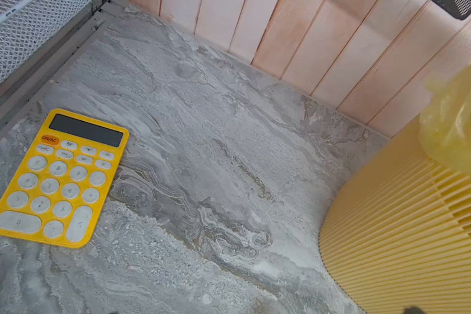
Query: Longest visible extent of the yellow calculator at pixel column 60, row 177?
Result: I'd put the yellow calculator at pixel column 60, row 177 at 13.9 cm.
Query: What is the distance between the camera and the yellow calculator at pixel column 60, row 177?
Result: About 29.9 cm from the camera.
